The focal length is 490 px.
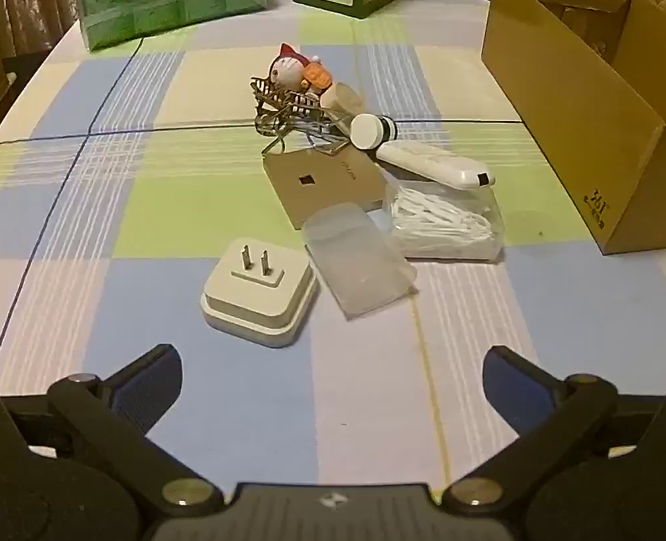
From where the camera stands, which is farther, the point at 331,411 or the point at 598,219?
the point at 598,219

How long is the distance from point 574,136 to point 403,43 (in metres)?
0.30

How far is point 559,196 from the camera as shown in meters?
0.41

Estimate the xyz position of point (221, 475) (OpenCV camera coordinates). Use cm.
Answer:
(-6.1, 11.4, 25.1)

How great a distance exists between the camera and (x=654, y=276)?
348 millimetres

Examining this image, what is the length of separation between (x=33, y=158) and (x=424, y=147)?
381 mm

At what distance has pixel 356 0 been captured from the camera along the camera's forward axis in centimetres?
61.2

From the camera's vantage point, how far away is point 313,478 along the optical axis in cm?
25.3

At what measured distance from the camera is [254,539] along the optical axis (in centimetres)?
5.4

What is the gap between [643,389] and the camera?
28.5 centimetres

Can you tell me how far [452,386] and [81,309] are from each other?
252 mm

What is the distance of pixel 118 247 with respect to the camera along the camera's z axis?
353mm

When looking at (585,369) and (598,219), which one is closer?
(585,369)

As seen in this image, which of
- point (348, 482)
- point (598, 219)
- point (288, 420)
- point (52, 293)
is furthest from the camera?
point (598, 219)

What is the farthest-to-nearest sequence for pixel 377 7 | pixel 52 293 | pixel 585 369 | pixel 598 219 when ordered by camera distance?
1. pixel 377 7
2. pixel 598 219
3. pixel 52 293
4. pixel 585 369

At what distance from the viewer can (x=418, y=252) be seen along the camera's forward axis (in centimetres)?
34.9

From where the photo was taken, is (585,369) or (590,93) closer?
(585,369)

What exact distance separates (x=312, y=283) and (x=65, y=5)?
1698 mm

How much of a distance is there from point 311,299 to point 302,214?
8.0 centimetres

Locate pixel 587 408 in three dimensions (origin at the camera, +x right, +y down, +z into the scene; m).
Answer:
(0.046, 0.026, 0.079)

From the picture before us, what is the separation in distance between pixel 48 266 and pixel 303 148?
0.804 feet

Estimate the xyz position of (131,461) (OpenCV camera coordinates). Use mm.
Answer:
(-30, 30, 67)

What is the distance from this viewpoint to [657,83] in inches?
19.15
